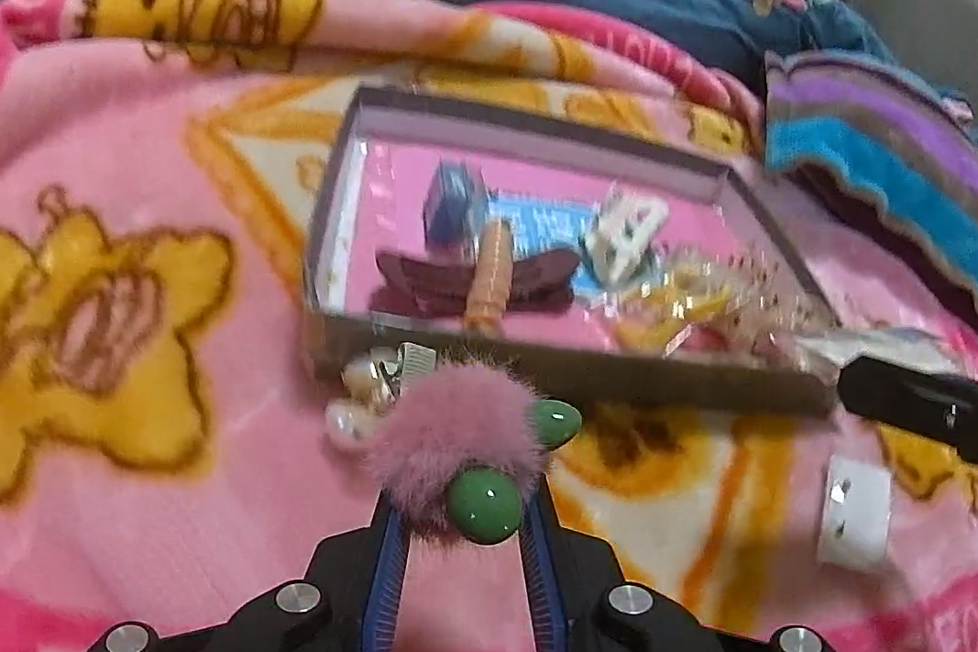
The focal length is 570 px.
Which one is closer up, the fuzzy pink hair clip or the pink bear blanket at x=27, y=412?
the fuzzy pink hair clip

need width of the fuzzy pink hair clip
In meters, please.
Just about 0.033 m.

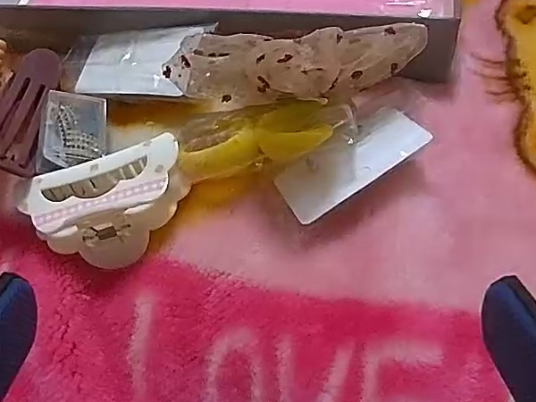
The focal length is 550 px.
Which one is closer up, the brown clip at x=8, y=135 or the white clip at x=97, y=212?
the white clip

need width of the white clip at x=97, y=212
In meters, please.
Just about 0.047 m.

